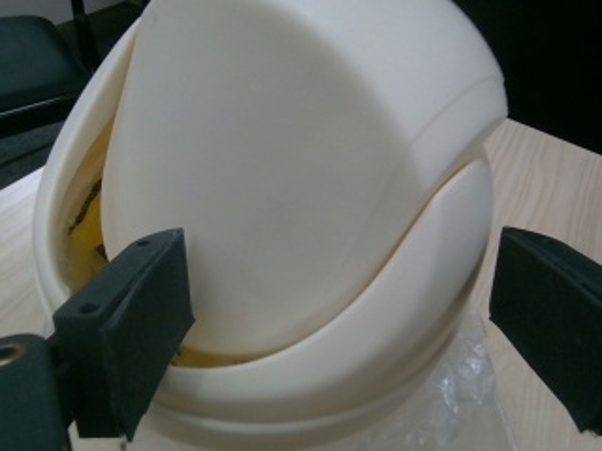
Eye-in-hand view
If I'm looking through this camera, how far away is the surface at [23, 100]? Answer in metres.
0.759 metres
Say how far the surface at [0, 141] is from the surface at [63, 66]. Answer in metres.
0.585 metres
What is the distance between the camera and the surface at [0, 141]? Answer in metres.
1.224 metres
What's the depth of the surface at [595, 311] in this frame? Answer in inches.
2.7 inches
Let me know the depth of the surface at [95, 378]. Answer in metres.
0.062 metres
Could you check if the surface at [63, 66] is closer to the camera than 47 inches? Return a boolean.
True
